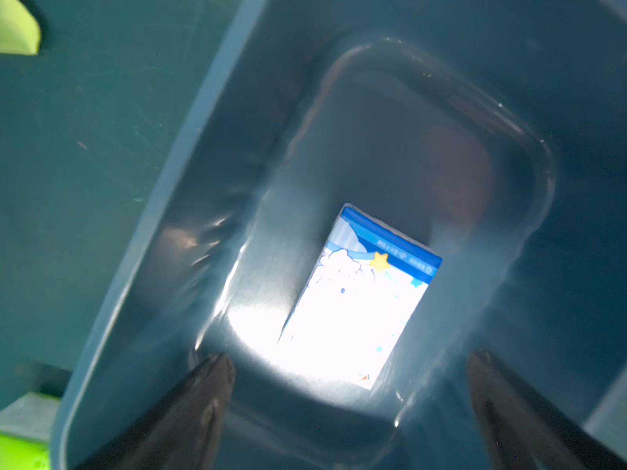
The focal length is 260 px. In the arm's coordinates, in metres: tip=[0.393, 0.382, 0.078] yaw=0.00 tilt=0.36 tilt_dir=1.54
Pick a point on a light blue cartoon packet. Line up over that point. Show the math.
Light blue cartoon packet: at (374, 271)
Where the gripper would land: (345, 326)
Error right in the image ≈ 0.013 m
Error up in the image ≈ 0.026 m
Image right, in the arm's axes = (cos(yaw), sin(yaw)) = (cos(0.00), sin(0.00)) = (1.000, 0.000)
Image up, in the arm's axes = (-sin(yaw), cos(yaw)) = (0.000, 1.000)
Move = error right × image right + error up × image up = 0.013 × (1.000, 0.000) + 0.026 × (0.000, 1.000) = (0.013, 0.026) m
Target = tip + move = (0.393, 0.382) + (0.013, 0.026) = (0.406, 0.408) m
Length of the move = √(0.013² + 0.026²) = 0.029 m
Lined up before the move (within 0.02 m)? 0.029 ≥ 0.02, so no
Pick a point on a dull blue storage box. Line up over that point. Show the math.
Dull blue storage box: at (513, 126)
Where the gripper would land: (345, 326)
Error right in the image ≈ 0.088 m
Error up in the image ≈ 0.094 m
Image right, in the arm's axes = (cos(yaw), sin(yaw)) = (cos(0.00), sin(0.00)) = (1.000, 0.000)
Image up, in the arm's axes = (-sin(yaw), cos(yaw)) = (0.000, 1.000)
Move = error right × image right + error up × image up = 0.088 × (1.000, 0.000) + 0.094 × (0.000, 1.000) = (0.088, 0.094) m
Target = tip + move = (0.393, 0.382) + (0.088, 0.094) = (0.481, 0.476) m
Length of the move = √(0.088² + 0.094²) = 0.129 m
Lined up before the move (within 0.02 m)? 0.129 ≥ 0.02, so no
